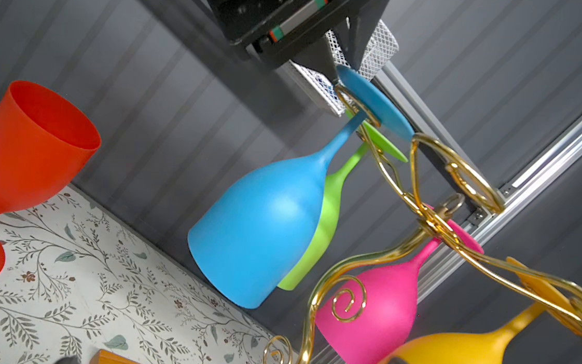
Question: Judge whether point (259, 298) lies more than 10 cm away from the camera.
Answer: yes

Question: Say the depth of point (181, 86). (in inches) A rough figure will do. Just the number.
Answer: 21

